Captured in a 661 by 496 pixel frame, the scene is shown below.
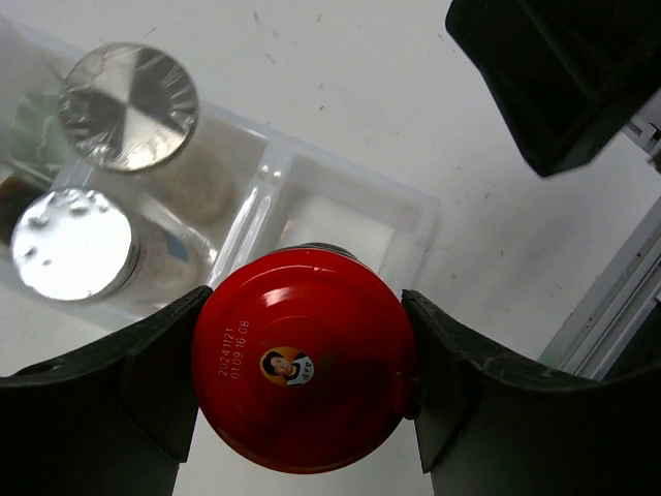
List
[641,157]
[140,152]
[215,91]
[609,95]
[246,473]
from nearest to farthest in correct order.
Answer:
[609,95]
[140,152]
[246,473]
[215,91]
[641,157]

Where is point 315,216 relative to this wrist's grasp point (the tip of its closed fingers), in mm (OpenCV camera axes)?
(-1, -48, 210)

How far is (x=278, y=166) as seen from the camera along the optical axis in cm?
28.5

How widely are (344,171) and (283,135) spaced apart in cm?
5.0

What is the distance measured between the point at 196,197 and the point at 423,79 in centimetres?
24.4

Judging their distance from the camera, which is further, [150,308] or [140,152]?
[150,308]

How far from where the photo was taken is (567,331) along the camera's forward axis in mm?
364

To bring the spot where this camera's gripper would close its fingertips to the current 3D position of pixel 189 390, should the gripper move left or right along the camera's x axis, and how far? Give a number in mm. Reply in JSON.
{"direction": "left", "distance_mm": 35}

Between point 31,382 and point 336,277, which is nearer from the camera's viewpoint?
point 31,382

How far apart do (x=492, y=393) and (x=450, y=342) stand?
0.03m

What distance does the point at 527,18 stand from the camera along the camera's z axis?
11.9cm

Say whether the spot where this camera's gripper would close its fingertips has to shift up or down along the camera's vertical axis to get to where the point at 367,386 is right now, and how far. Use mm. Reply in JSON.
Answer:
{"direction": "down", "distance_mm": 19}

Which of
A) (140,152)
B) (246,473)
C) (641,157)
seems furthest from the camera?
(641,157)

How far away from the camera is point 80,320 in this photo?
33.3 cm

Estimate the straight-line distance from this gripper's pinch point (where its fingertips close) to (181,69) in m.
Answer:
0.14

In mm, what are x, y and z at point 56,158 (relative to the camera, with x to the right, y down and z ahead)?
(-191, -67, 288)

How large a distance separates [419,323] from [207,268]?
26.2 centimetres

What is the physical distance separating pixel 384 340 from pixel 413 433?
27.3 centimetres

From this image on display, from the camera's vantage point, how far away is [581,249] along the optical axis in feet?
1.24

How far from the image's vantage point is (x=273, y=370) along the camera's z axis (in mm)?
105

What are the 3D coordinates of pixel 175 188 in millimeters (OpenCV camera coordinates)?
(-93, -40, 254)

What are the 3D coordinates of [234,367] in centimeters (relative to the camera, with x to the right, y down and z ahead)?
(-2.3, 3.0, 10.7)

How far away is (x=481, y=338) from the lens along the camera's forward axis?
0.10 metres

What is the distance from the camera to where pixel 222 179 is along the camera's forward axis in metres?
0.33

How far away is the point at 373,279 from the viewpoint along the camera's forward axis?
0.11m

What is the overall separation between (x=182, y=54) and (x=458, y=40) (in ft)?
1.01

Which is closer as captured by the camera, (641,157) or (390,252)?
(390,252)
